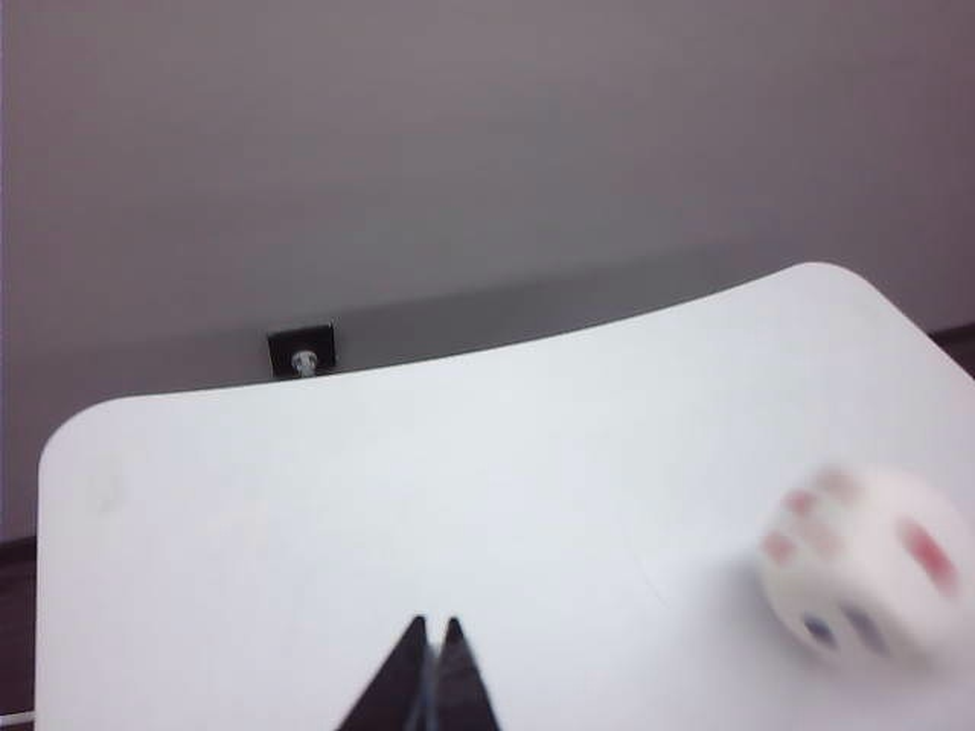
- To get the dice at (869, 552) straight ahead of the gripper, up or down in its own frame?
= down
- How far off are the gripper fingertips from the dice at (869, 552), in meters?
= 0.328
